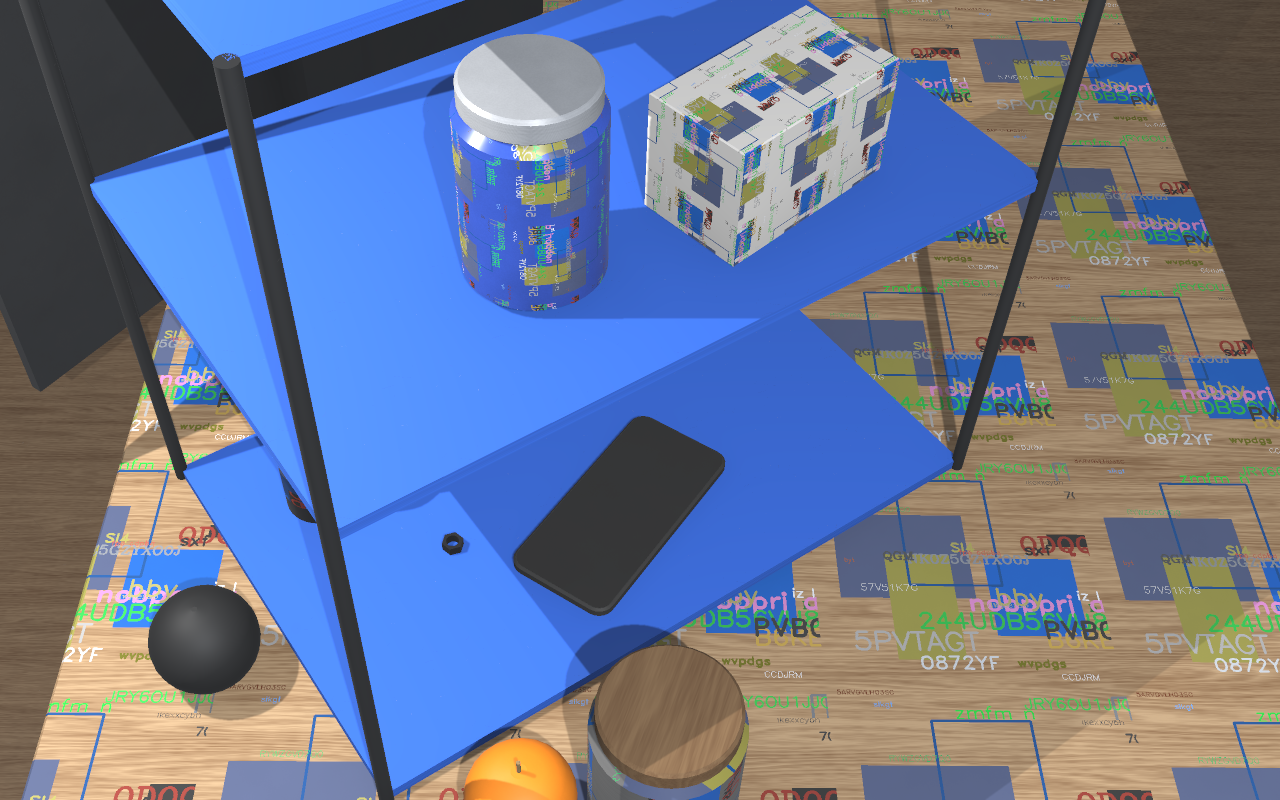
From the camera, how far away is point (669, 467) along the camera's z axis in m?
1.025

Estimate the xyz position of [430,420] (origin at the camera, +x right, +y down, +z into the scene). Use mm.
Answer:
(-103, 10, 717)

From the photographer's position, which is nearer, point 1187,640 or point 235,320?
point 235,320

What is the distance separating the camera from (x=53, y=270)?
911 millimetres

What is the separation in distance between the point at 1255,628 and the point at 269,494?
0.671 m

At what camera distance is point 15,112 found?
0.832 meters

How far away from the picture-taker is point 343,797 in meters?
0.870

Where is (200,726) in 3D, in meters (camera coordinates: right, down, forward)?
(-0.270, 0.201, 0.899)

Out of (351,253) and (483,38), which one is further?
(483,38)

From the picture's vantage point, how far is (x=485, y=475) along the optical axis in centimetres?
102.5

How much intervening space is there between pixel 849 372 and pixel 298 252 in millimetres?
465

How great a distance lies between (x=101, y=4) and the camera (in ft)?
2.785

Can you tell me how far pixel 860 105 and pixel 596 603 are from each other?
1.186ft

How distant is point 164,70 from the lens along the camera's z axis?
2.998 ft

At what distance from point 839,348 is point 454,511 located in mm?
324

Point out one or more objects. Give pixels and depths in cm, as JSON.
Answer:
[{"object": "box", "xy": [768, 132], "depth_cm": 75.1}]

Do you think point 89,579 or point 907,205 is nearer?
point 907,205

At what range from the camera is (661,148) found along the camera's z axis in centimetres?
78.8
